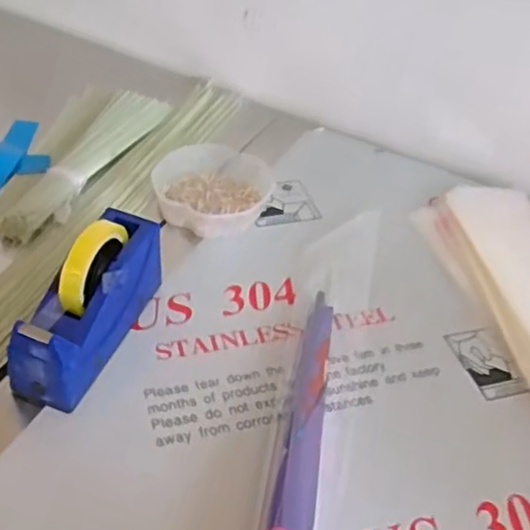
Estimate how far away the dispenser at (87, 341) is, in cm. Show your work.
Endpoints: (149, 219), (22, 398)
Physical span: about 22.4 cm
Span in pixels = sqrt((149 - 22)^2 + (398 - 219)^2) = 219 px
Focal length: about 660 px
Depth = focal length * physical span / span in pixels = 660 * 22.4 / 219 = 67.5 cm
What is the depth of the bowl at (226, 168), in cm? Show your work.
Endpoints: (151, 184), (275, 184)
Physical span: about 16.6 cm
Span in pixels = 275 - 151 = 124 px
Depth = focal length * physical span / span in pixels = 660 * 16.6 / 124 = 88.4 cm
